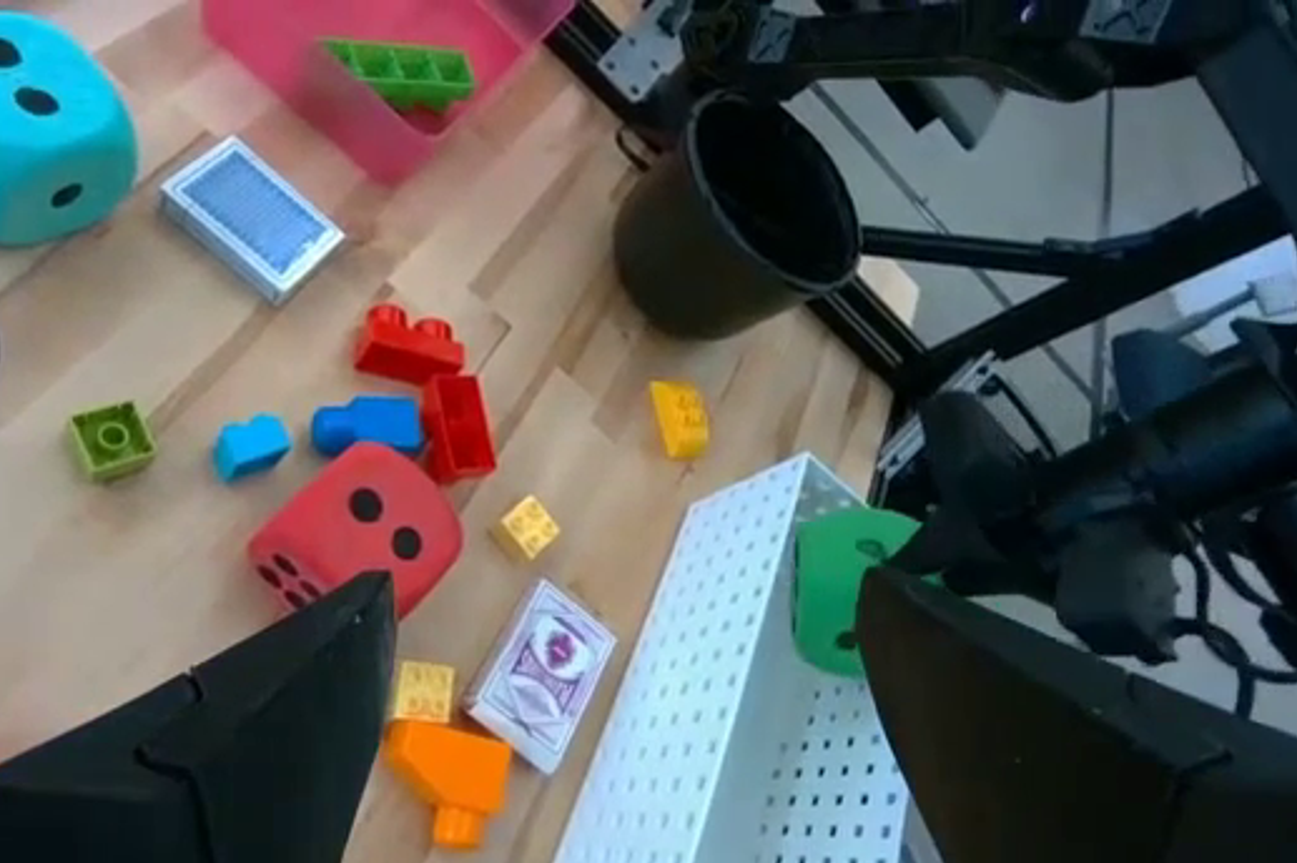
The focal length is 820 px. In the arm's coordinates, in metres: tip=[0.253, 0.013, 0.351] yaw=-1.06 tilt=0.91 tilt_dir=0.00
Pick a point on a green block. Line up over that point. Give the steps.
Green block: pixel (111, 437)
Going straight down, the gripper lands at: (188, 751)
Offset right in the image ~ -0.064 m
Offset up in the image ~ 0.148 m
Image right, in the arm's axes = (cos(yaw), sin(yaw)) = (cos(-1.06), sin(-1.06)) = (0.489, -0.872)
Image up, in the arm's axes = (-sin(yaw), cos(yaw)) = (0.872, 0.489)
Move = offset right * image right + offset up * image up = -0.064 * (0.489, -0.872) + 0.148 * (0.872, 0.489) = (0.098, 0.128) m
Target = tip + move = (0.253, 0.013) + (0.098, 0.128) = (0.351, 0.141) m
Distance to move = sqrt(0.098**2 + 0.128**2) = 0.161 m
Lined up already (within 0.02 m)? 0.161 >= 0.02, so no
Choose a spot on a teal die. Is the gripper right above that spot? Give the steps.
Teal die: pixel (11, 116)
Going straight down, the gripper lands at: (188, 751)
Offset right in the image ~ -0.136 m
Offset up in the image ~ 0.269 m
Image right, in the arm's axes = (cos(yaw), sin(yaw)) = (cos(-1.06), sin(-1.06)) = (0.489, -0.872)
Image up, in the arm's axes = (-sin(yaw), cos(yaw)) = (0.872, 0.489)
Move = offset right * image right + offset up * image up = -0.136 * (0.489, -0.872) + 0.269 * (0.872, 0.489) = (0.168, 0.250) m
Target = tip + move = (0.253, 0.013) + (0.168, 0.250) = (0.421, 0.263) m
Distance to move = sqrt(0.168**2 + 0.250**2) = 0.301 m
Lined up (within 0.02 m)? 0.301 >= 0.02, so no
